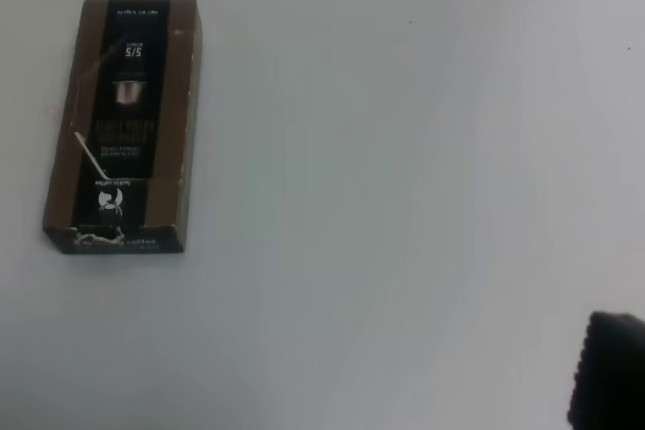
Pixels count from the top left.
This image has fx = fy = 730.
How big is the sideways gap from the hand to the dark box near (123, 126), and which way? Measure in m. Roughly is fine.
left: 0.07

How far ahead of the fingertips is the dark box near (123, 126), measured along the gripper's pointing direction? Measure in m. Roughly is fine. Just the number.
0.28

